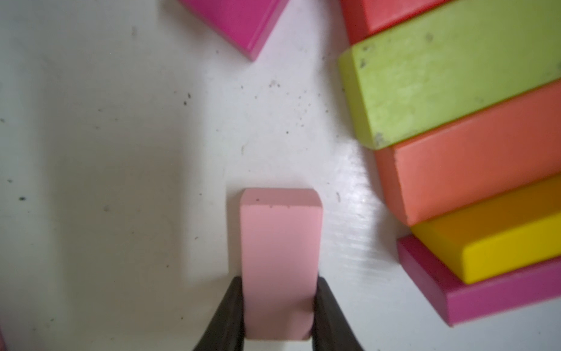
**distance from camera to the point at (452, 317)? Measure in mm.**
About 68 mm.

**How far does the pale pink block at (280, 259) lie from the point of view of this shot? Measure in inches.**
About 3.0 in.

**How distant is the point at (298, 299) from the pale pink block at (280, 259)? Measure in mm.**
About 19 mm.

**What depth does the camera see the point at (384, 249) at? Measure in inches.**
About 3.7 in.

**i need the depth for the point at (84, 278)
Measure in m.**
About 0.096 m.

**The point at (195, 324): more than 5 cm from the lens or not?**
Yes.

